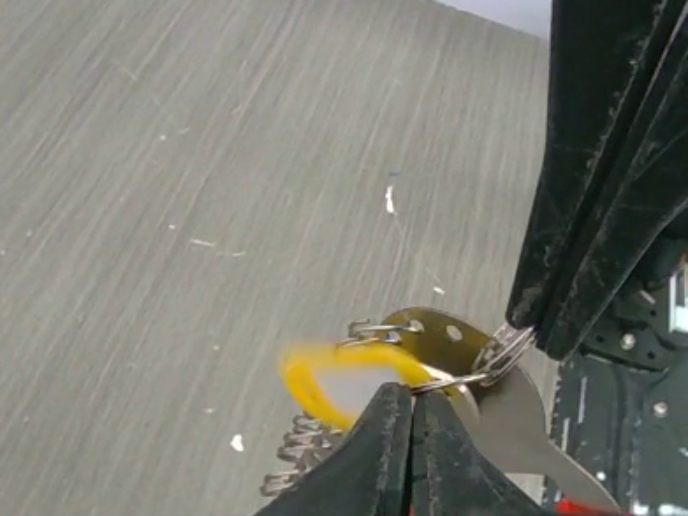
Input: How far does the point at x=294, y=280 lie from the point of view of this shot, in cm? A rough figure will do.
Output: 54 cm
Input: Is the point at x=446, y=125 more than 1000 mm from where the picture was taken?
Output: no
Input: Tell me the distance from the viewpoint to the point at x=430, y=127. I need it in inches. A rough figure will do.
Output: 26 in
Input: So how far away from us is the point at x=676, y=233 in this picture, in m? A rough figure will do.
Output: 0.51 m
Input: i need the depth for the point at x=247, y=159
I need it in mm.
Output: 604 mm
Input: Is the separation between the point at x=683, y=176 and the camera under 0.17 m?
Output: yes
